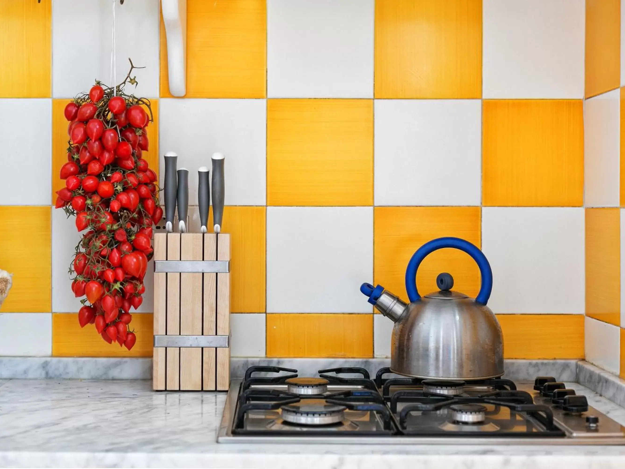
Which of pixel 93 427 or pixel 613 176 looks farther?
pixel 613 176

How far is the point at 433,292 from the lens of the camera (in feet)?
4.90

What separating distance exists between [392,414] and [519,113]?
2.59 ft

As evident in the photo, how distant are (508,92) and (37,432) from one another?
4.05ft

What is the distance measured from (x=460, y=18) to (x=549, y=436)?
0.97 metres

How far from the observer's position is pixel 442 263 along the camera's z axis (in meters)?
1.53

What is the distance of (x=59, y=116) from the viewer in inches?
59.4

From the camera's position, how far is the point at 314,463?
3.28ft

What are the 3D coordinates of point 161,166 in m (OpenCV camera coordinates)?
(-0.36, -0.16, 1.51)

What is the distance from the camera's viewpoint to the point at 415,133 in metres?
1.53

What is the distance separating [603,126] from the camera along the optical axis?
4.73 ft

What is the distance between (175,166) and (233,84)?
26cm

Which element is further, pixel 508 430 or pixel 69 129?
pixel 69 129

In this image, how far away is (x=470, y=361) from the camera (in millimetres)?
1284

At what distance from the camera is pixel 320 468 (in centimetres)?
100

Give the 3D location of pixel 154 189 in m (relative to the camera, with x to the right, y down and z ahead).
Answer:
(-0.35, -0.10, 1.40)

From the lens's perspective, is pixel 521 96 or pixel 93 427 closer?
pixel 93 427

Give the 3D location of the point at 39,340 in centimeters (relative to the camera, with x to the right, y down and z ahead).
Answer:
(-65, 25, 152)

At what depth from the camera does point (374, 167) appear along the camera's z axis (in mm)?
1530

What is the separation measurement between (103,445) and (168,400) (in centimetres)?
29

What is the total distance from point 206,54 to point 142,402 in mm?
801
